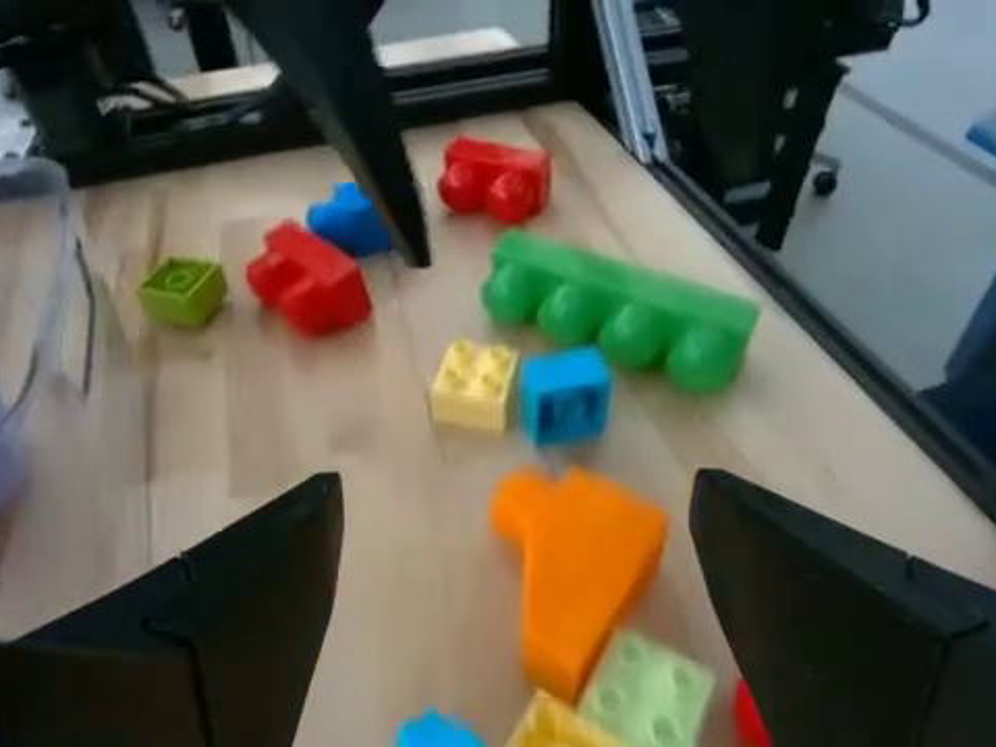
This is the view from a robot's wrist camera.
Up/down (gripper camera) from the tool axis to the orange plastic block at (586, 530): down
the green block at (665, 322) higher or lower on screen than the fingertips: higher
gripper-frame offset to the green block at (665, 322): right by 0.079 m, down by 0.022 m, forward by 0.191 m
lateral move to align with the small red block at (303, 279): left by 0.088 m
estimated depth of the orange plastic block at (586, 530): 0.217 m
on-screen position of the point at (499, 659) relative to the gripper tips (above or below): below
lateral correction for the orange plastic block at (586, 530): right by 0.030 m
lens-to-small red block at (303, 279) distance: 0.332 m
